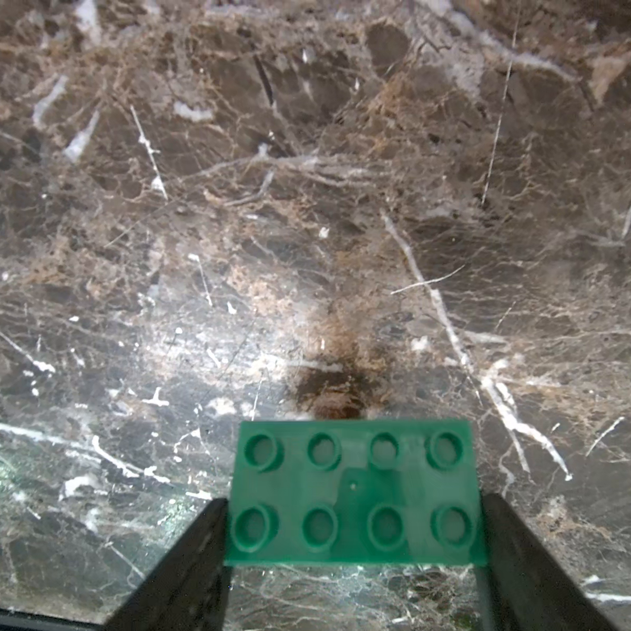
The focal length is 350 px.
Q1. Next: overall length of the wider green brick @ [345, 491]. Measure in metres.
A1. ~0.059 metres.

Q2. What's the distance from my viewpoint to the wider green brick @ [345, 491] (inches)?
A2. ~3.3 inches.

